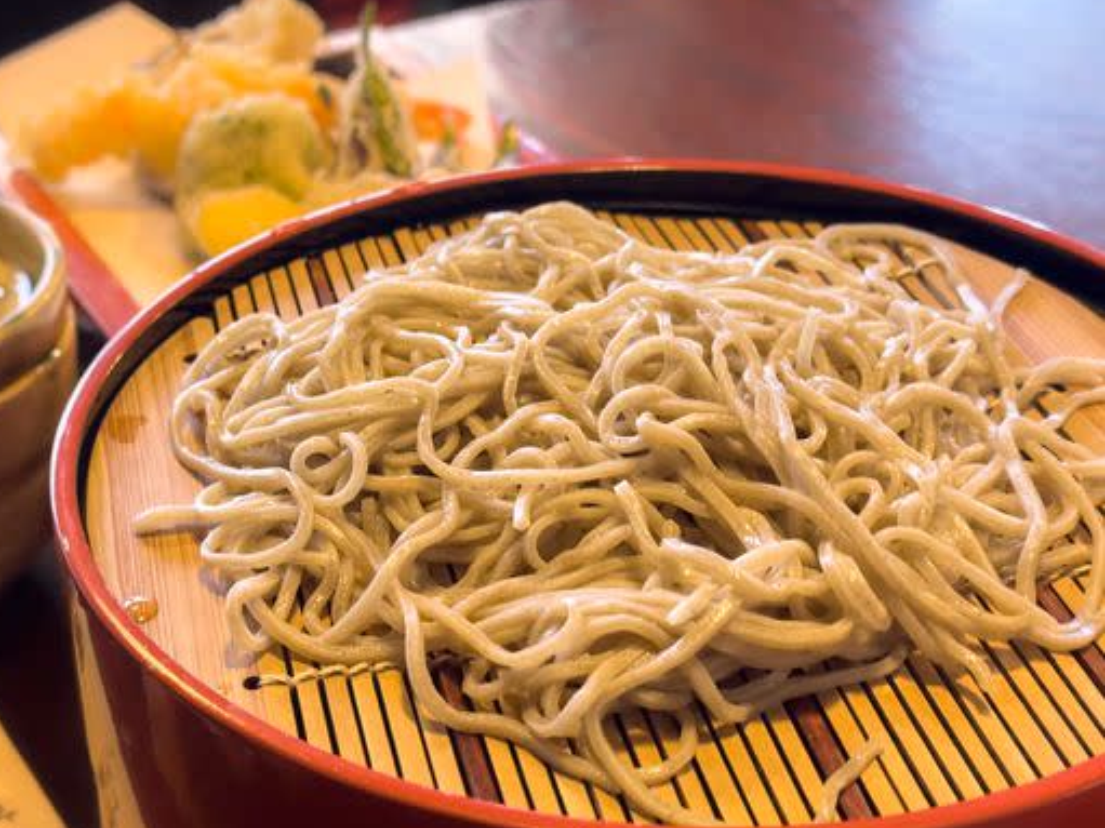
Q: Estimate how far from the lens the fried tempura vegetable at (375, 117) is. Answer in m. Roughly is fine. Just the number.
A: 0.86
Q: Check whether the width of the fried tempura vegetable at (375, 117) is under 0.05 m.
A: Yes
